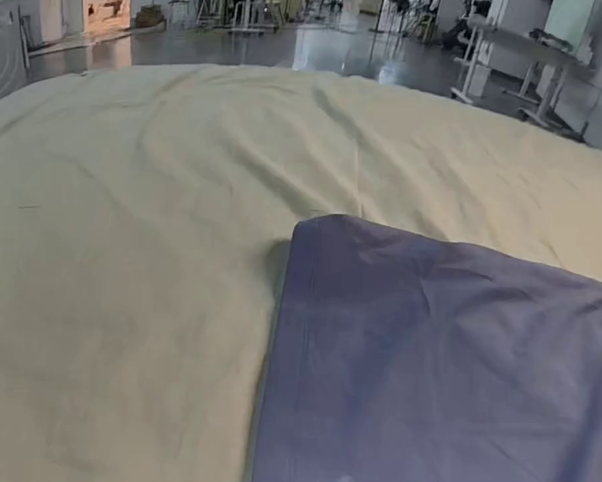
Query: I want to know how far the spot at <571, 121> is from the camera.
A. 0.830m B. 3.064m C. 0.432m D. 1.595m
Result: B
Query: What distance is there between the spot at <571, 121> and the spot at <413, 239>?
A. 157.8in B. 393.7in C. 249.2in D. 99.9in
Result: A
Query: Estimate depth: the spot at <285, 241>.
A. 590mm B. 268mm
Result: B
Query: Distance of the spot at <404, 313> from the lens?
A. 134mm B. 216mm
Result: B
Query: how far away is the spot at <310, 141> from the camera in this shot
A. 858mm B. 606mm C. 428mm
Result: C
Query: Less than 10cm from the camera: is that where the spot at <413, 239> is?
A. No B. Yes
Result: A
